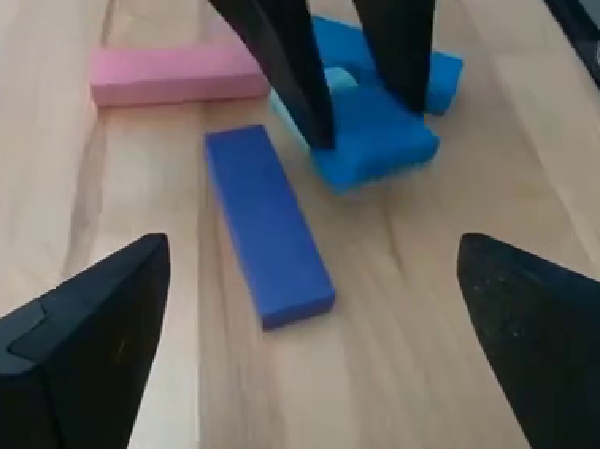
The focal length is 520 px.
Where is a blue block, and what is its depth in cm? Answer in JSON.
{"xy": [270, 237], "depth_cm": 17.3}
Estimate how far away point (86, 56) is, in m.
0.24
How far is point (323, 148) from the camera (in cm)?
15.9
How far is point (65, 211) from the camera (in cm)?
19.4
